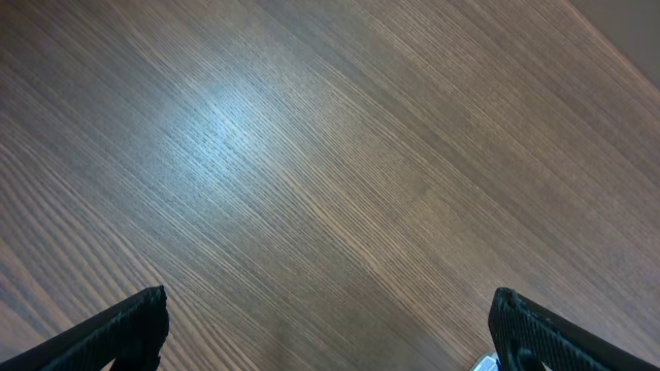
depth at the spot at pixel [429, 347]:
29.8 centimeters
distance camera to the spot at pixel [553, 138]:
35.2 centimeters
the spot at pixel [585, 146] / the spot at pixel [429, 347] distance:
27.0 centimeters
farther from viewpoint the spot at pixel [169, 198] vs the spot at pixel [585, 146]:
the spot at pixel [585, 146]
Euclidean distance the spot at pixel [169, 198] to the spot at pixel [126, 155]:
5.3 centimeters
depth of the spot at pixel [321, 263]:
29.5 centimeters
